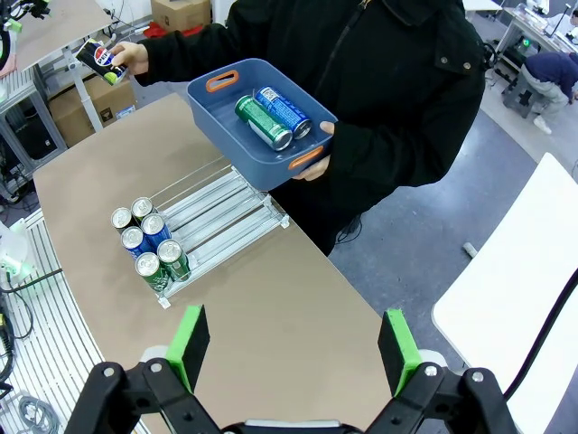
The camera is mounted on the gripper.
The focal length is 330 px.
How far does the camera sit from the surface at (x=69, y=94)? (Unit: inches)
67.5
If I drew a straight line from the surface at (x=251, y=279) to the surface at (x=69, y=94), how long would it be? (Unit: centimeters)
197.2
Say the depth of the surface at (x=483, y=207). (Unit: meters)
2.095
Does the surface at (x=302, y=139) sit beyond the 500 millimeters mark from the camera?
Yes.
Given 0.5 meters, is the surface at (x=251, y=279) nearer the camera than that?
No.
